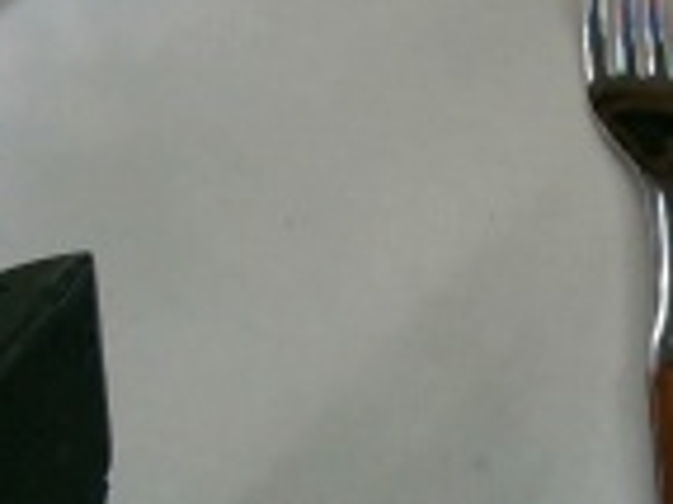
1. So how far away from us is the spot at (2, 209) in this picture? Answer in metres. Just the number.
0.194
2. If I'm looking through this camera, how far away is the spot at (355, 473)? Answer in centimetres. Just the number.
17.3
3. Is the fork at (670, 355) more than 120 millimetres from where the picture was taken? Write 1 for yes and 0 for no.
1
